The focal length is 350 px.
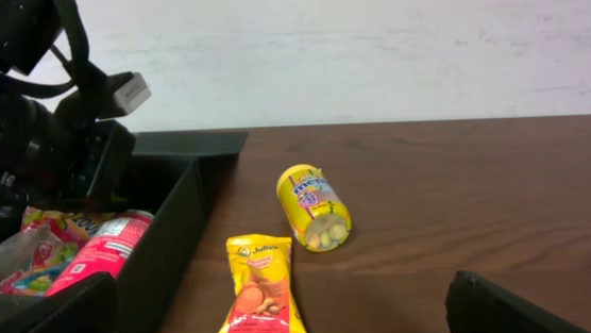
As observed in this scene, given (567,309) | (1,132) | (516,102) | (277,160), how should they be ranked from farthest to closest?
1. (516,102)
2. (277,160)
3. (567,309)
4. (1,132)

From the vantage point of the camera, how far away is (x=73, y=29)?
0.713ft

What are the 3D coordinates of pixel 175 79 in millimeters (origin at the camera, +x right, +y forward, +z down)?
(-203, 575, -148)

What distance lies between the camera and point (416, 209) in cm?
39.9

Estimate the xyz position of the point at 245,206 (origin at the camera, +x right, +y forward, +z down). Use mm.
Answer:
(-61, 411, 48)

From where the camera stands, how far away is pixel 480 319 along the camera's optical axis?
0.08 m

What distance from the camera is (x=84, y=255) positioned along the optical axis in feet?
0.81

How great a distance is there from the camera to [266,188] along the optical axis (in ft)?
1.46

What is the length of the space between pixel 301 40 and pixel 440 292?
41.1cm

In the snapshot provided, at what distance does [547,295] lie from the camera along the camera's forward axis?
29.5 centimetres

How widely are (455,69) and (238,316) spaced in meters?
0.52

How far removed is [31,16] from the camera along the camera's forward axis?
200 millimetres

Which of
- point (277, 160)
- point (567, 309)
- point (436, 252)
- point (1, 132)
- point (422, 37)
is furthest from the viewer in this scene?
point (422, 37)

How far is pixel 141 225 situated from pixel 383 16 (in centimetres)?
45.6

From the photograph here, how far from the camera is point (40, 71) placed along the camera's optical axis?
0.57 m

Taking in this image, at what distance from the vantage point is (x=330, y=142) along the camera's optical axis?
1.826 ft

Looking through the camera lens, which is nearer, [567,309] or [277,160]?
[567,309]

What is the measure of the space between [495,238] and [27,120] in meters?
0.41

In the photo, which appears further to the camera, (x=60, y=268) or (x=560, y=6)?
(x=560, y=6)

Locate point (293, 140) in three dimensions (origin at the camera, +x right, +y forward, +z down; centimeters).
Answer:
(-0.3, 56.4, -4.1)

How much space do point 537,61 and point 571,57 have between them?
50 mm

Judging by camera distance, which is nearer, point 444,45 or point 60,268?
point 60,268

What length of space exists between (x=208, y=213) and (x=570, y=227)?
38.8 cm
